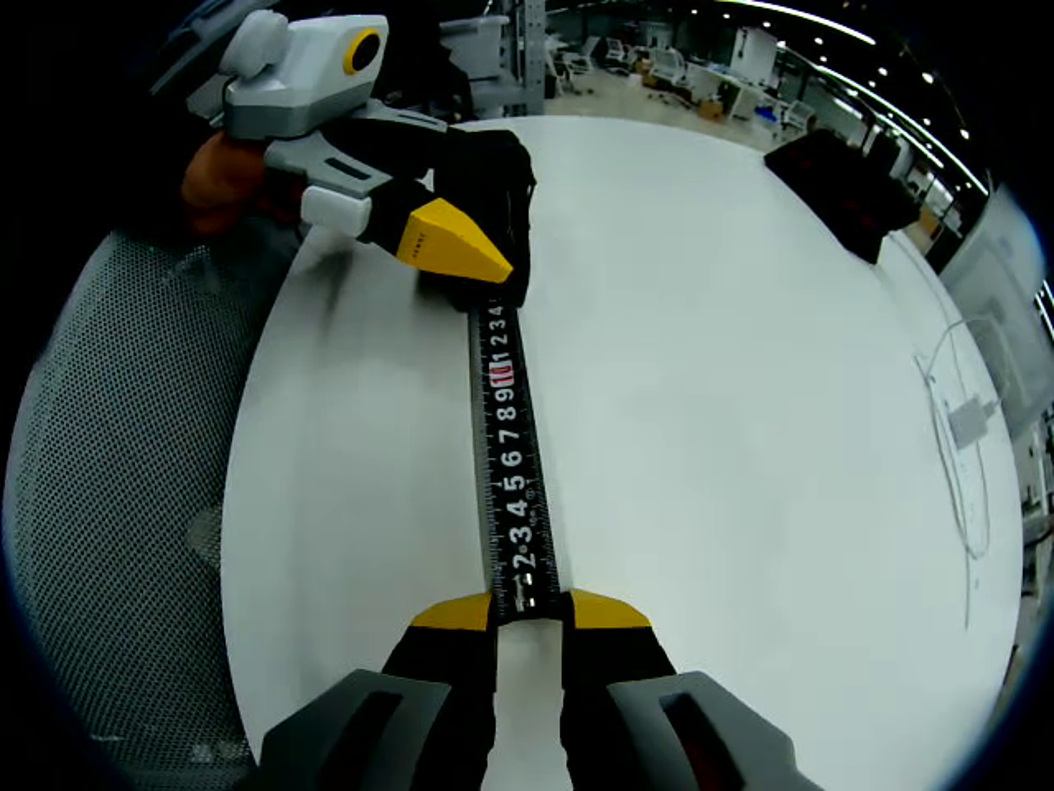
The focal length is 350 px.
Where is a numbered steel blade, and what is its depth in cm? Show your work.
Position in the image: (514, 510)
Edges: (476, 466), (539, 457)
Size in pixels = sqrt((539 - 476)^2 + (466 - 457)^2) = 64 px
True size: about 2.3 cm
Distance = focal length * true size / size in pixels = 350 * 2.3 / 64 = 12.6 cm
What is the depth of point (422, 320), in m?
0.184
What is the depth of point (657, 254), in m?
0.205
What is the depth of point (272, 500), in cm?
14.1
